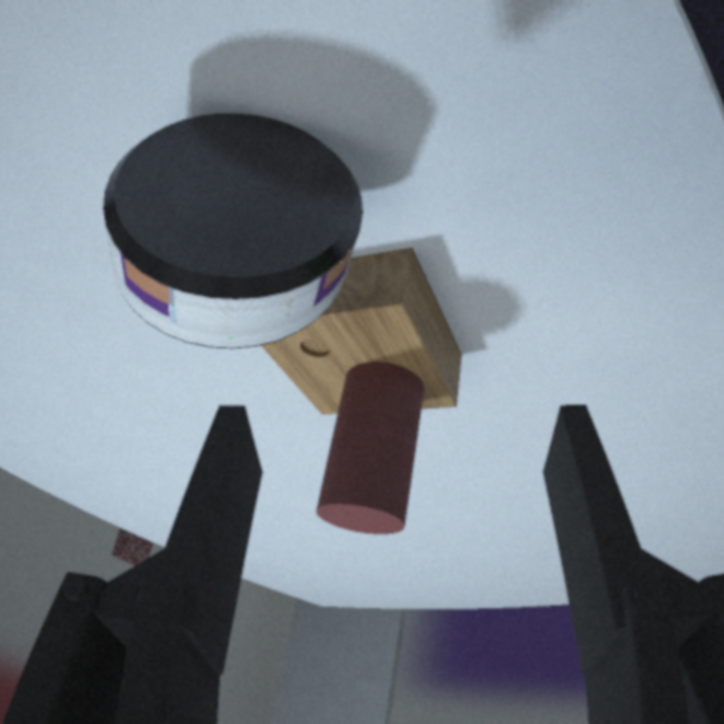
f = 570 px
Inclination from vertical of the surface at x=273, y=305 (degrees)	56
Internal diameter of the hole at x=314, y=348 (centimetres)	1.4
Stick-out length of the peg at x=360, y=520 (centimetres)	6.9
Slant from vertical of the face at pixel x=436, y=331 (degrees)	0
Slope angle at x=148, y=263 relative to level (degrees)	48
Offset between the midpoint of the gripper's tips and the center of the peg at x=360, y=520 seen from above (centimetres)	12.7
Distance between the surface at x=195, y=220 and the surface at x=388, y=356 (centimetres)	11.9
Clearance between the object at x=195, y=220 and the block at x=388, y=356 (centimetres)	2.8
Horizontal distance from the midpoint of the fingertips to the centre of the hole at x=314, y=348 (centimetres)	11.4
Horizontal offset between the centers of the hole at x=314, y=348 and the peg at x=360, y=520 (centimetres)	4.0
